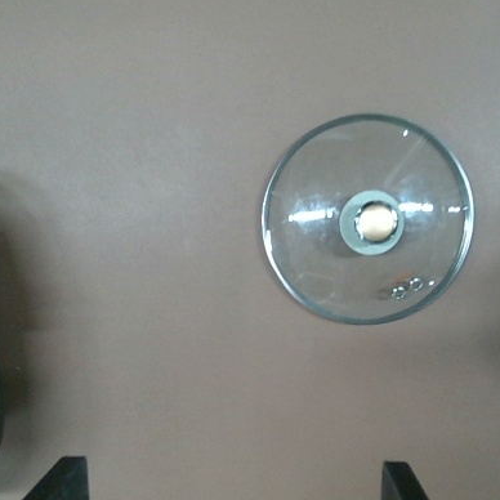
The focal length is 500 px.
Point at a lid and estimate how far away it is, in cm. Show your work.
Pixel: (367, 204)
Endpoints: (263, 219), (472, 219)
Apparent size = 472 - 263 = 209 px
Real size: about 24.1 cm
Distance = focal length * real size / apparent size = 500 * 24.1 / 209 = 57.7 cm
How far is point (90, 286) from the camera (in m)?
0.601
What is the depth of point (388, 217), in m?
0.531
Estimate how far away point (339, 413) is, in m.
0.613
